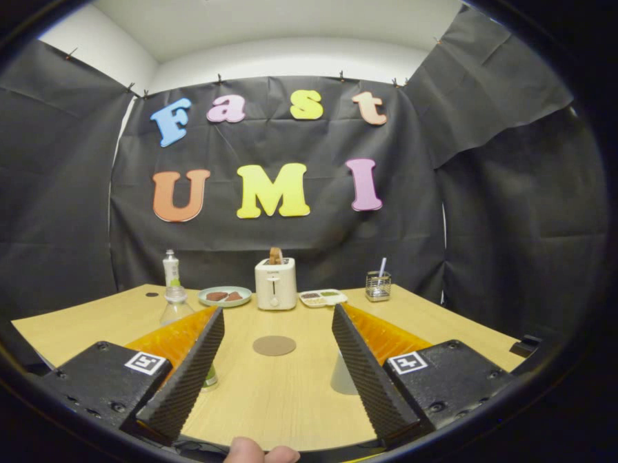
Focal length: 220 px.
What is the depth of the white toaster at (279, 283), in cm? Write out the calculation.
Actual span ≈ 11.9 cm
Edge pixels: (256, 285), (295, 282)
Span in pixels = √((295 − 256)² + (285 − 282)²) = 39 px
Depth = focal length × actual span ÷ span in pixels = 220 × 11.9 ÷ 39 = 67.1 cm
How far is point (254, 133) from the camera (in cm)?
106.3
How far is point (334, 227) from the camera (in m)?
0.989
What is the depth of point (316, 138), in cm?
105.4
